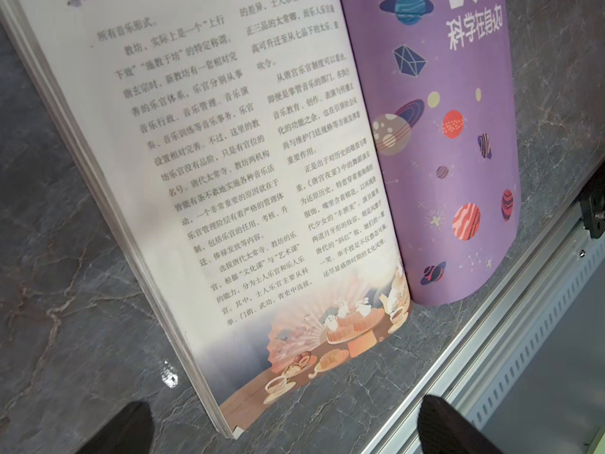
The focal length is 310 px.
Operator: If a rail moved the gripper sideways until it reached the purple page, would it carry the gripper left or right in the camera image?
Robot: Right
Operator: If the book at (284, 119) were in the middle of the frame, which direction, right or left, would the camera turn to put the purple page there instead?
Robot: Right
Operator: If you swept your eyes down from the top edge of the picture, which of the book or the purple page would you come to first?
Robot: The purple page
